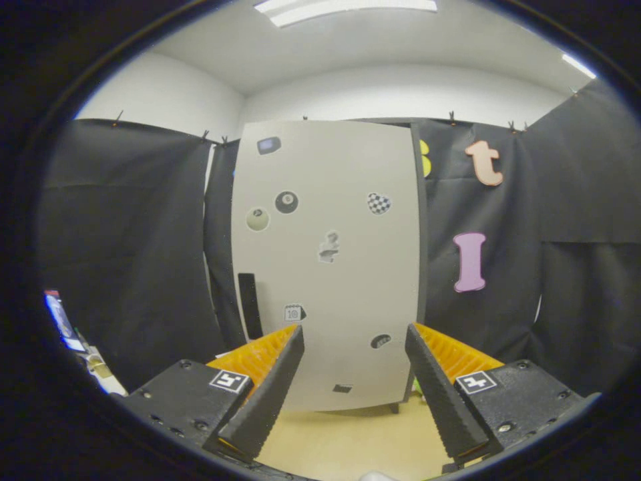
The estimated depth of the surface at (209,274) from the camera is 42.3 inches.
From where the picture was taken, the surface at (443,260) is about 32.1 inches away.
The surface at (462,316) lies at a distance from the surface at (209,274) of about 51.9 inches.
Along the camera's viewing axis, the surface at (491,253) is 28.5 inches out.
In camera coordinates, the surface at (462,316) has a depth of 30.7 inches.
